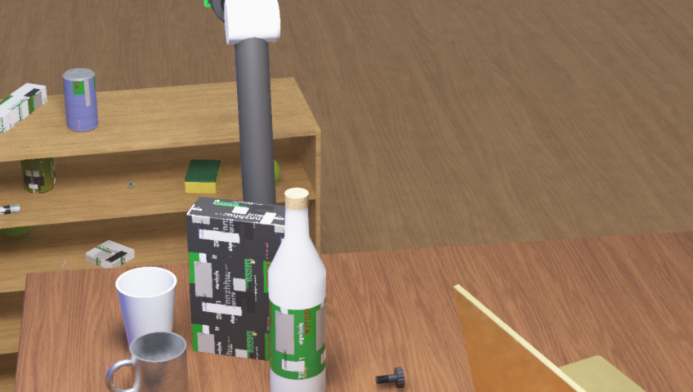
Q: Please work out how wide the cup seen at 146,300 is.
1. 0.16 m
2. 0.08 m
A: 2.
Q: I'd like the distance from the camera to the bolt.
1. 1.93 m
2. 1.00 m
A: 1.
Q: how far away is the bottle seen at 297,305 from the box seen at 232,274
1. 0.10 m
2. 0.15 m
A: 2.
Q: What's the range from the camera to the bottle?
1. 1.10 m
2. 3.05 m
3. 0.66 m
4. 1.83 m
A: 4.
